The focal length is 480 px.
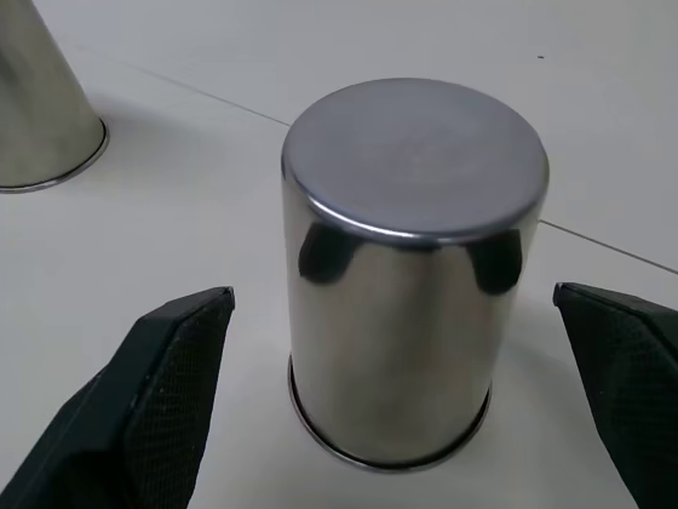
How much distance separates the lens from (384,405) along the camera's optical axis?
0.107 m

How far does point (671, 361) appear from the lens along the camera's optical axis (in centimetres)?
6.5

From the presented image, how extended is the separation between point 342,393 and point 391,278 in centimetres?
4.0

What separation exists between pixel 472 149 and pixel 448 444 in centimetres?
7.8

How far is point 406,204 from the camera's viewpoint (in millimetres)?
81

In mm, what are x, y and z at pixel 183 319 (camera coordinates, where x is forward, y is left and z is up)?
(77, 25, -10)

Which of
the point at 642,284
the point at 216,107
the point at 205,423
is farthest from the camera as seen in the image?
the point at 216,107

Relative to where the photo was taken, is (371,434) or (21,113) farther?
(21,113)

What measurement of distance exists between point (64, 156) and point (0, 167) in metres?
0.026

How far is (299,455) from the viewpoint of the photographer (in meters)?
0.124

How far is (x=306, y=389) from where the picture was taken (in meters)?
0.121

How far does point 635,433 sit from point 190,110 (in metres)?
0.235

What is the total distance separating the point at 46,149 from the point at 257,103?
0.330ft

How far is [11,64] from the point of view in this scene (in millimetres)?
177

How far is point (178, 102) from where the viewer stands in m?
0.251

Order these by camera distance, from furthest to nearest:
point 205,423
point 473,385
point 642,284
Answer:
point 642,284, point 473,385, point 205,423

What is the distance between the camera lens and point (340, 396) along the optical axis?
0.110 m

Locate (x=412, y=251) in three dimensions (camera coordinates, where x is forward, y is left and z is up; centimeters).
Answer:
(7.8, -1.2, 0.0)

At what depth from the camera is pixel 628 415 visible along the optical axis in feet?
0.242

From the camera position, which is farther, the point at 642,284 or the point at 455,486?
the point at 642,284

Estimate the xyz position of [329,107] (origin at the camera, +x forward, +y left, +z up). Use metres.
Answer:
(0.099, 0.002, 0.030)

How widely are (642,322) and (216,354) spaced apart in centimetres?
7.3
